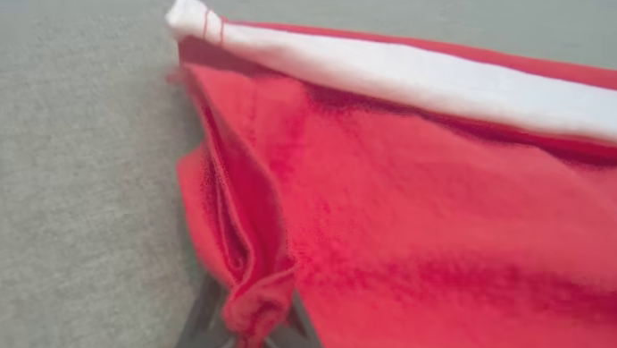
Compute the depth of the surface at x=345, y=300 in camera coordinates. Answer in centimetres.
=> 10.3
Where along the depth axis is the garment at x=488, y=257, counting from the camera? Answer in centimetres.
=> 11.5
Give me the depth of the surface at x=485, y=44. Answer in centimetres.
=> 27.9
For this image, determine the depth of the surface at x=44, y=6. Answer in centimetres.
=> 18.5
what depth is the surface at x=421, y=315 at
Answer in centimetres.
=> 10.6
